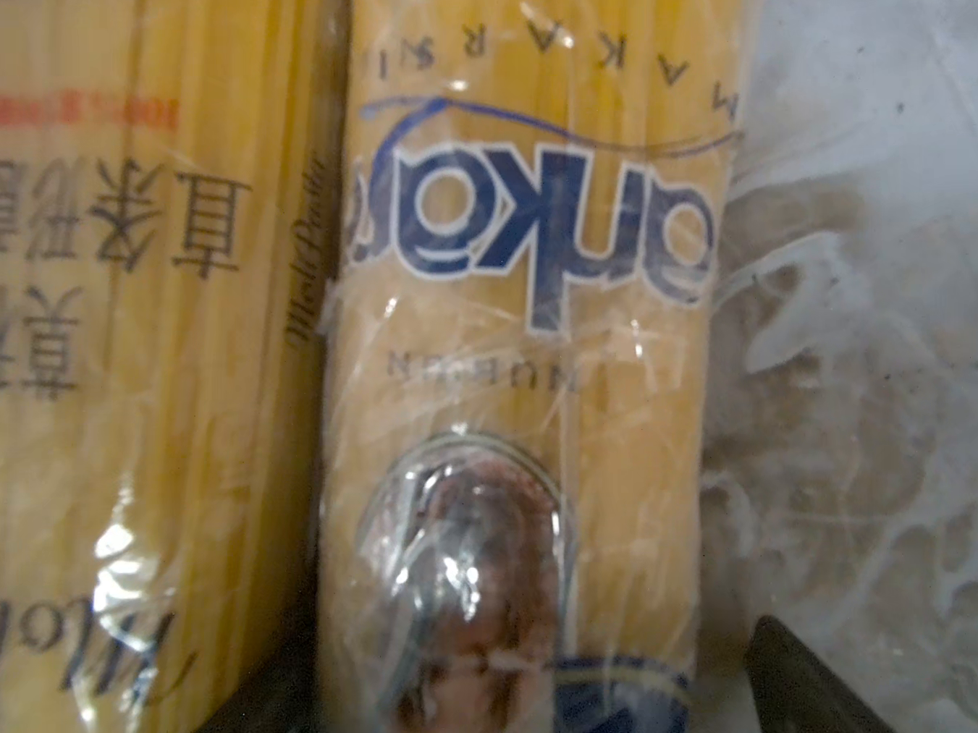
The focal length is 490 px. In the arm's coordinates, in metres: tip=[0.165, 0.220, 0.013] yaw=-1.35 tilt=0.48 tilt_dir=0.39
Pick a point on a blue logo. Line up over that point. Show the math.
Blue logo: at (520, 218)
Spot straight below the gripper: (535, 645)
Gap right in the image ≈ 0.000 m
Gap up in the image ≈ 0.069 m
Image right, in the arm's axes = (cos(yaw), sin(yaw)) = (cos(-1.35), sin(-1.35)) = (0.219, -0.976)
Image up, in the arm's axes = (-sin(yaw), cos(yaw)) = (0.976, 0.219)
Move = gap right · image right + gap up · image up = 0.000 · (0.219, -0.976) + 0.069 · (0.976, 0.219) = (0.067, 0.015) m
Target = tip + move = (0.165, 0.220) + (0.067, 0.015) = (0.232, 0.235) m
Length of the move = √(0.067² + 0.015²) = 0.069 m
Lined up to begin with (within 0.02 m)? 0.069 ≥ 0.02, so no
